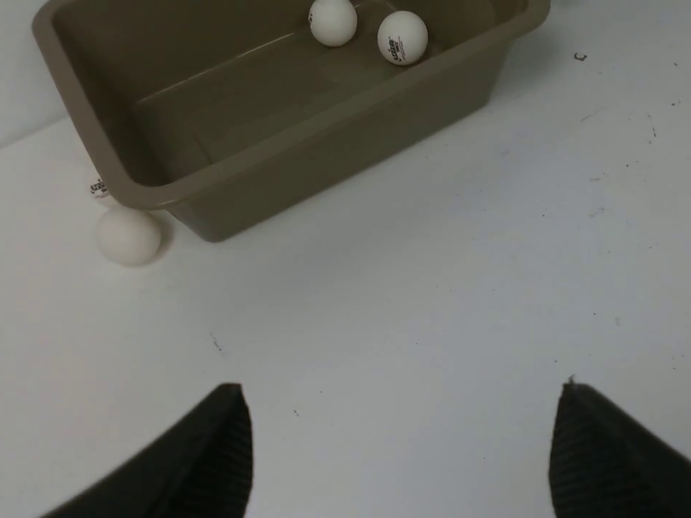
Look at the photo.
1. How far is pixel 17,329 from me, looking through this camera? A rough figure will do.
44 centimetres
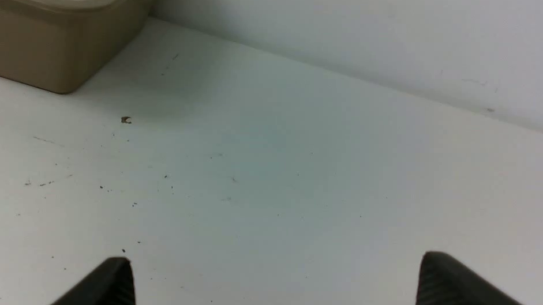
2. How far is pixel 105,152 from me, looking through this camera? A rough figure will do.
38 centimetres
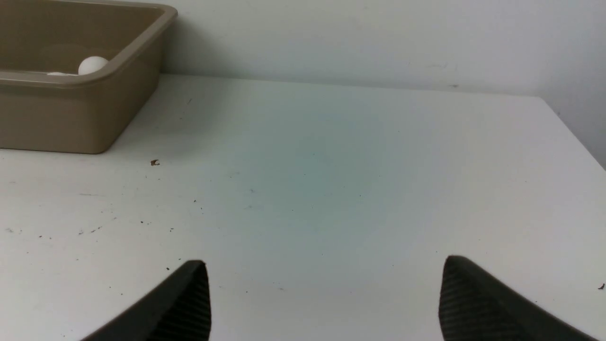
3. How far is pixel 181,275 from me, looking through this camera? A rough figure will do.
10 centimetres
